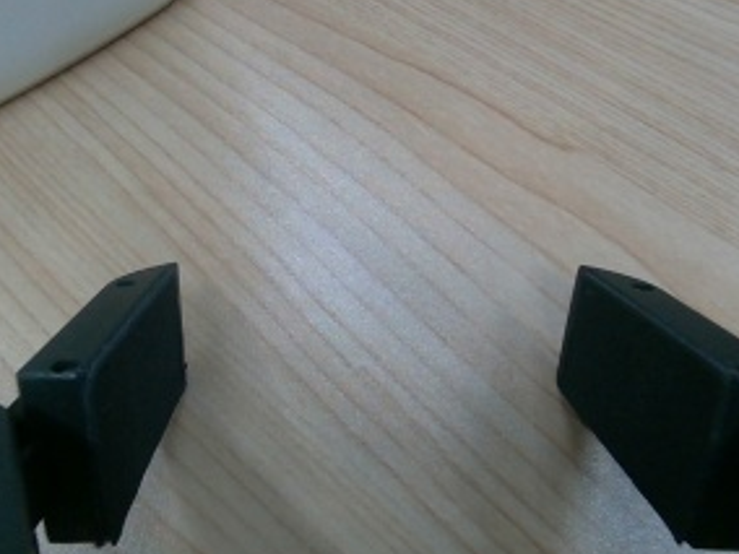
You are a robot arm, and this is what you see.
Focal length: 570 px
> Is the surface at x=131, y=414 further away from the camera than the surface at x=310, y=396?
No.
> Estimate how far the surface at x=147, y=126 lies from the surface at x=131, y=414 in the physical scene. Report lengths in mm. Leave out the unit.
83
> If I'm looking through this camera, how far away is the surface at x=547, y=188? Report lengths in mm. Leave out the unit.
131
